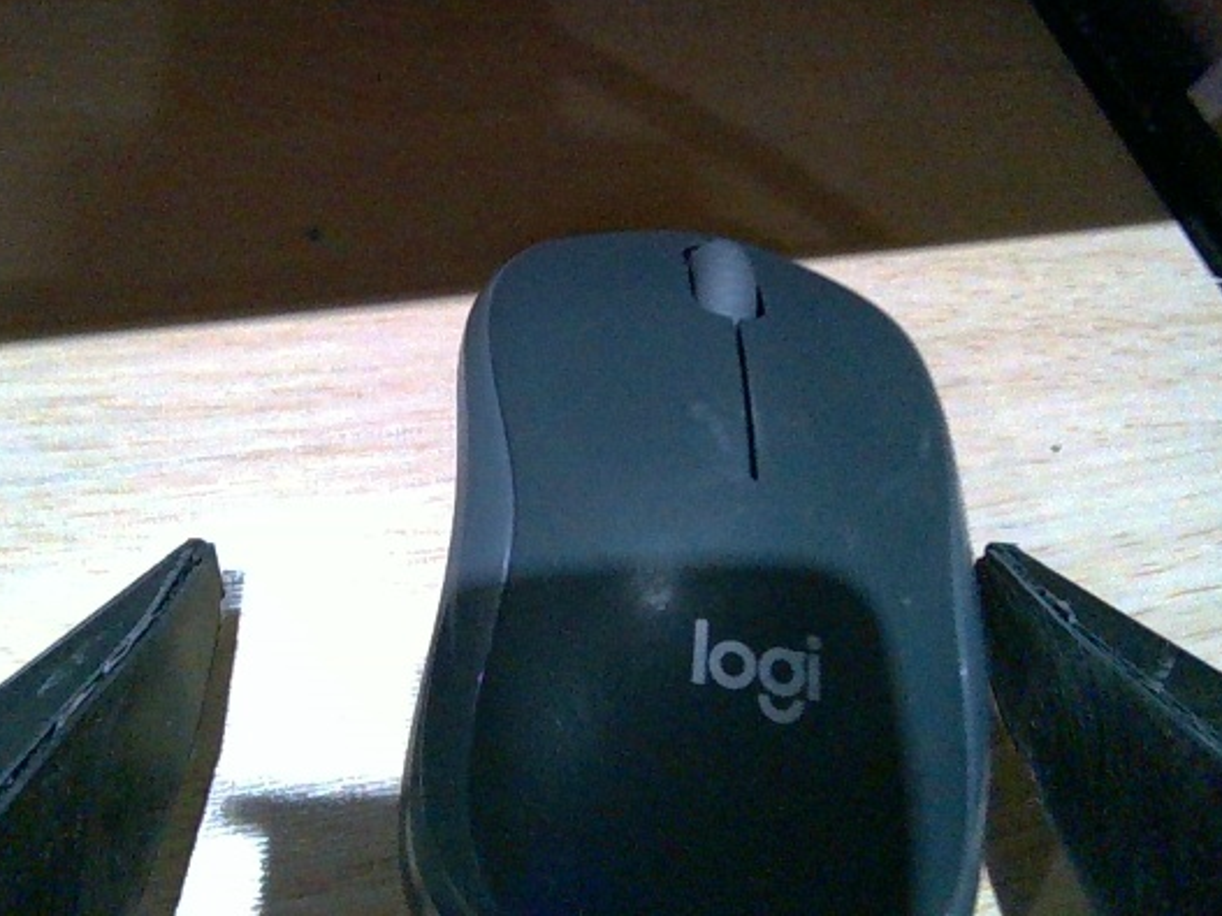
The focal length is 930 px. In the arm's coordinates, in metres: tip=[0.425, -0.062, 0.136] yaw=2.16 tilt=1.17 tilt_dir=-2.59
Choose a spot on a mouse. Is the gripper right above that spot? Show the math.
Mouse: at (699, 594)
Going straight down, the gripper lands at: (585, 577)
Error right in the picture ≈ 0.009 m
Error up in the picture ≈ -0.007 m
Picture right, in the arm's axes = (cos(yaw), sin(yaw)) = (cos(2.16), sin(2.16)) = (-0.556, 0.831)
Picture up, in the arm's axes = (-sin(yaw), cos(yaw)) = (-0.831, -0.556)
Move = error right × picture right + error up × picture up = 0.009 × (-0.556, 0.831) + (-0.007) × (-0.831, -0.556) = (0.001, 0.011) m
New position = tip + move = (0.425, -0.062) + (0.001, 0.011) = (0.426, -0.051) m
Length of the move = √(0.001² + 0.011²) = 0.011 m
Lined up (within 0.02 m)? 0.011 < 0.02, so yes
